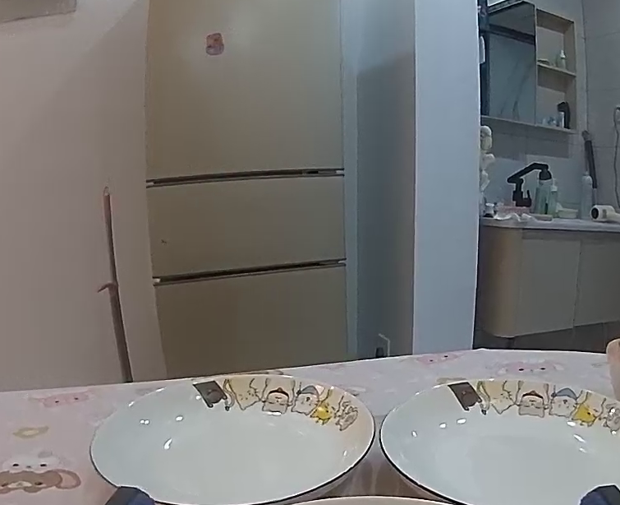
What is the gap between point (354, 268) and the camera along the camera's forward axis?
6.508 feet

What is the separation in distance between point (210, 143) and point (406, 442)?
106.8 cm

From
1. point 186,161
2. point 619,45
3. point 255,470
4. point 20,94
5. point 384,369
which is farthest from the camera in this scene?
point 619,45

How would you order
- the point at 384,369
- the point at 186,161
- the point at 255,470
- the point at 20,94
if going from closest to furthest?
1. the point at 255,470
2. the point at 384,369
3. the point at 186,161
4. the point at 20,94

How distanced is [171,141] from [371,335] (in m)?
1.054

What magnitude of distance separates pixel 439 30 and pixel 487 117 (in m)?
0.625

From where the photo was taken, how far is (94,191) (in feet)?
5.344

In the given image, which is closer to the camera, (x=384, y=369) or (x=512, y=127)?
(x=384, y=369)

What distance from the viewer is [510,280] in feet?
5.418

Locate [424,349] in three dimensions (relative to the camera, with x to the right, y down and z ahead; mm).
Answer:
(373, 313, 1590)

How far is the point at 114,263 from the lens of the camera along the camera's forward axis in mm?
1550

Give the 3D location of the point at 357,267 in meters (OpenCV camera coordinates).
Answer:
(0.186, 0.059, 1.974)

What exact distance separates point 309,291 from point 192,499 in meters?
1.078

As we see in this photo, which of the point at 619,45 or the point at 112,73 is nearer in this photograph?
the point at 112,73

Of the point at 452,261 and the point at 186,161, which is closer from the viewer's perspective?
the point at 186,161

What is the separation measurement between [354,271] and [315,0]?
1066 mm

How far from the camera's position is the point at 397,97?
1.595 metres

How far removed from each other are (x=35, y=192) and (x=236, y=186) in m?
0.819

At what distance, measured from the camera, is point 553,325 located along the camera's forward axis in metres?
1.747

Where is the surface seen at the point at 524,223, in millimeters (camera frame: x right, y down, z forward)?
(718, -117, 1605)

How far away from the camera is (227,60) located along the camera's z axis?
124.2 centimetres

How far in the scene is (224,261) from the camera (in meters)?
1.301

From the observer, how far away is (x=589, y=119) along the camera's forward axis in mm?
2199
